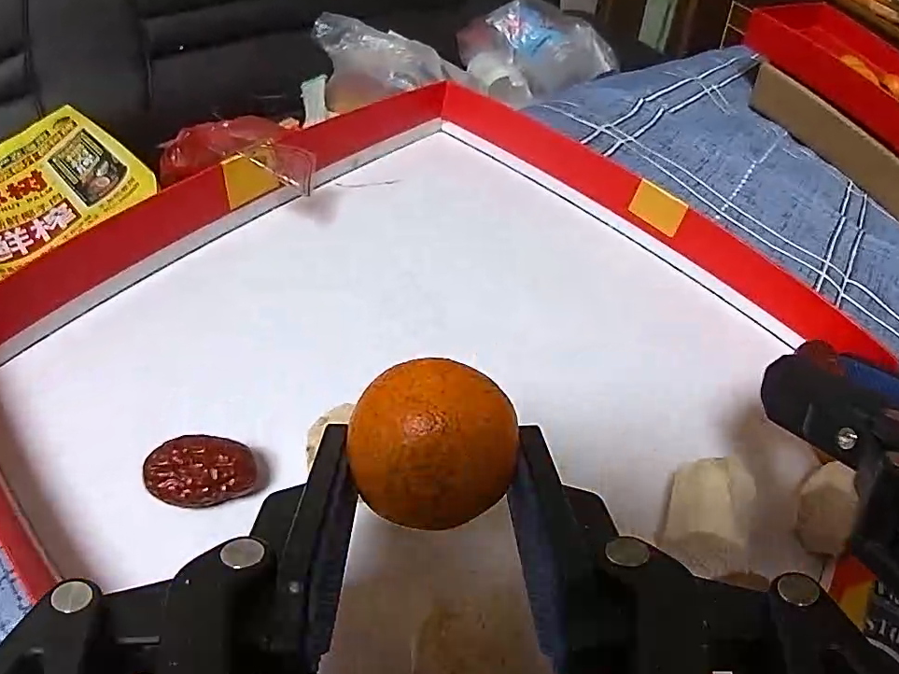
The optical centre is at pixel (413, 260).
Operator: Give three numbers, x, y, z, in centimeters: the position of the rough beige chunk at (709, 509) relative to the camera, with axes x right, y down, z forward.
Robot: (8.0, 5.9, 13.8)
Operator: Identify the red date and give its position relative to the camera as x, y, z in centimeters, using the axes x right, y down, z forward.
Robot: (-5.8, 4.4, 13.3)
